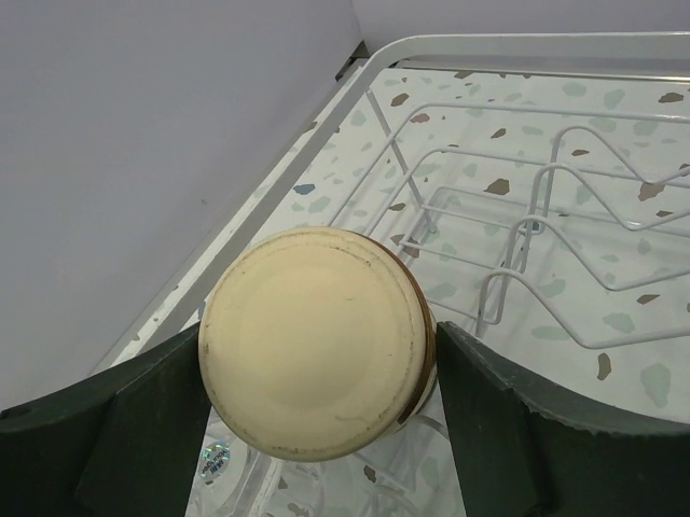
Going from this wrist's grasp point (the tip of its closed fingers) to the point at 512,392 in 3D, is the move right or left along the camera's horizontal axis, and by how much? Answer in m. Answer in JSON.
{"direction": "right", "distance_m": 0.041}

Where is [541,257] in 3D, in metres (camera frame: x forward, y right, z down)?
(0.251, 0.114, -0.002)

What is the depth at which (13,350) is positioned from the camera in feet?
0.980

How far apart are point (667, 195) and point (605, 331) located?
0.321 ft

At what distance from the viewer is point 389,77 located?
415 mm

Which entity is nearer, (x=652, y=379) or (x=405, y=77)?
(x=652, y=379)

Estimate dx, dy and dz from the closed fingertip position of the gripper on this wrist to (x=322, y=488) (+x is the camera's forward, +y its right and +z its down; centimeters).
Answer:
(7.2, -0.7, 9.5)

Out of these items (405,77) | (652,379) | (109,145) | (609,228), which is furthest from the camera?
(405,77)

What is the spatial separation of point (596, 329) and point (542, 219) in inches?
2.91

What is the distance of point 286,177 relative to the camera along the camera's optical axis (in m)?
0.190

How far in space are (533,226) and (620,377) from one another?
4.03 inches

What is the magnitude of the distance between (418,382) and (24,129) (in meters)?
0.300

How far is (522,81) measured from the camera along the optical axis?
1.130ft

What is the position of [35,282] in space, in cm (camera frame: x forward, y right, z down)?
(29.7, -22.7, 1.5)

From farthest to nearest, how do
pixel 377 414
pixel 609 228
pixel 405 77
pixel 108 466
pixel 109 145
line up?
1. pixel 405 77
2. pixel 109 145
3. pixel 609 228
4. pixel 377 414
5. pixel 108 466

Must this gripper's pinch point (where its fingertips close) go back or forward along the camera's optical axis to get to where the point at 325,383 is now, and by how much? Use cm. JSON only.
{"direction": "back", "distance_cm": 4.1}

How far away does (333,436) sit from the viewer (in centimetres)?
10.5

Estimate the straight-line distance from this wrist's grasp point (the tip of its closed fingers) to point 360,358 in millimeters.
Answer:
41

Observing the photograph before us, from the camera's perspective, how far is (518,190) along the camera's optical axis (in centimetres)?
28.4

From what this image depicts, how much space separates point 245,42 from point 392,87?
141 mm

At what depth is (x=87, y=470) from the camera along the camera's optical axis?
7.3 centimetres

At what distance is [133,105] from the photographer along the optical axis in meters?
0.315

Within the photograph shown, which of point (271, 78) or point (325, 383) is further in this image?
point (271, 78)

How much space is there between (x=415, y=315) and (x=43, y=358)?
0.328 meters

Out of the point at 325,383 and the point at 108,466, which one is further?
the point at 325,383

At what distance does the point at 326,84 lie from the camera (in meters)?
0.469

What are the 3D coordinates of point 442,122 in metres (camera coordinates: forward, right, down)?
(0.350, 0.076, -0.117)
